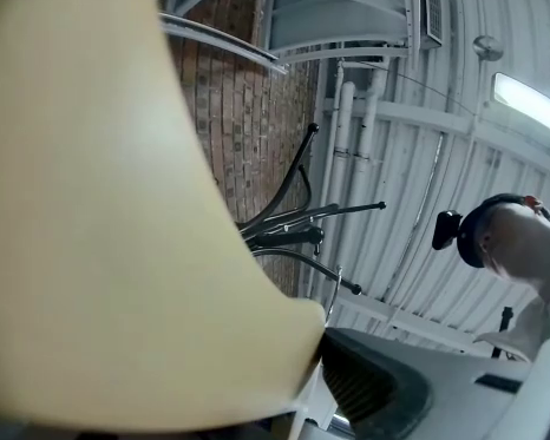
Does the surface at [231, 158] sit beyond the 2 m mark from the camera?
no
For this image, determine the depth of the surface at [375, 294]. Tell me briefly.
Roughly 1.775 m.
Work out how far the surface at [431, 195] is from the surface at [211, 130]. Tell me briefly.
approx 1.646 m
Looking at this photo, is the surface at [211, 130] farther from the camera than the surface at [431, 195]?
no
From the surface at [375, 294], how far is the surface at [231, 158]? Tell me briefly.
approx 2.042 m
How far back from the lens is the surface at [292, 195]? Tell me briefly.
Approximately 1.333 m.
In this photo, does the surface at [370, 116] lie less than 0.43 m from the point the shot was taken from?
no
How far does the camera sit from the surface at [380, 158]? Tell me briefly.
1.370 m or so.
